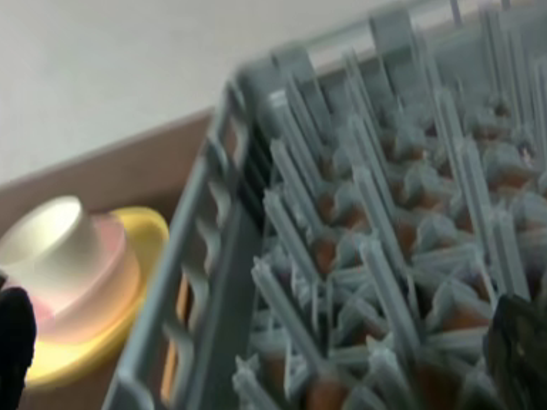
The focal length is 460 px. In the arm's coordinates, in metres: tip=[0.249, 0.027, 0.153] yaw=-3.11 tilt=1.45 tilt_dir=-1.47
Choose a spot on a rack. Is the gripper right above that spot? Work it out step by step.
Rack: pixel (446, 194)
Going straight down, the gripper lands: below the image
Offset right in the image ≈ 0.067 m
Offset up in the image ≈ 0.208 m
Image right, in the arm's axes = (cos(yaw), sin(yaw)) = (cos(-3.11), sin(-3.11)) = (-1.000, -0.032)
Image up, in the arm's axes = (-sin(yaw), cos(yaw)) = (0.032, -1.000)
Move = offset right × image right + offset up × image up = 0.067 × (-1.000, -0.032) + 0.208 × (0.032, -1.000) = (-0.060, -0.210) m
New position = tip + move = (0.249, 0.027) + (-0.060, -0.210) = (0.189, -0.183) m
Length of the move = √((-0.060)² + (-0.210)²) = 0.218 m
Lined up (within 0.02 m)? 0.218 ≥ 0.02, so no
